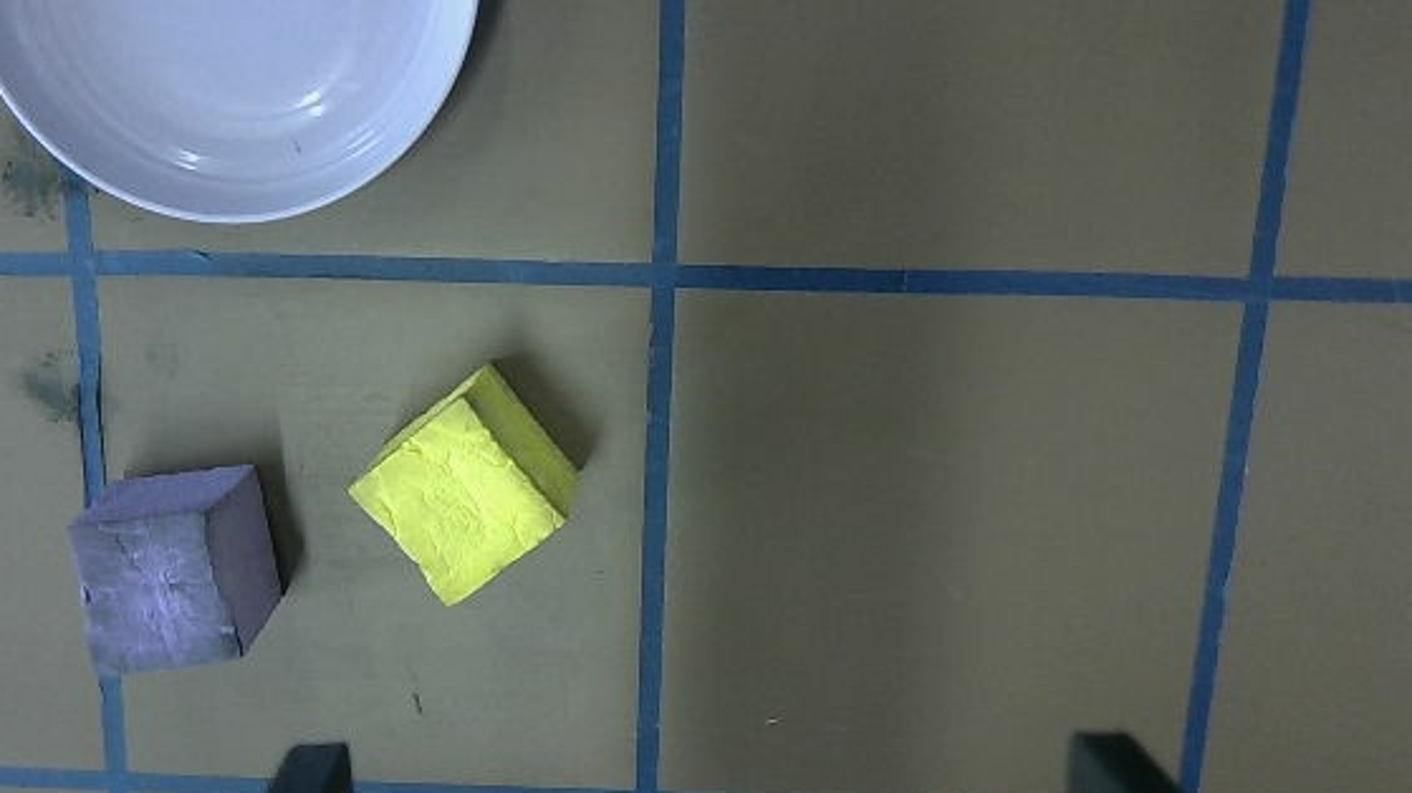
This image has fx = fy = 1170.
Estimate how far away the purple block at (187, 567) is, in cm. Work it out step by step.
Physical span ≈ 7.3 cm
Edge pixels: (81, 584), (270, 554)
Apparent span = sqrt((270 - 81)^2 + (584 - 554)^2) = 191 px
Distance = focal length * physical span / apparent span = 1170 * 7.3 / 191 = 44.7 cm
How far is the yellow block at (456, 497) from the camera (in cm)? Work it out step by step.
Physical span ≈ 7.2 cm
Edge pixels: (399, 543), (542, 430)
Apparent span = sqrt((542 - 399)^2 + (543 - 430)^2) = 182 px
Distance = focal length * physical span / apparent span = 1170 * 7.2 / 182 = 46.3 cm
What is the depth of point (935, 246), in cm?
47.2
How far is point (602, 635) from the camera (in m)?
0.510
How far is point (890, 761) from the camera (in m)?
0.518
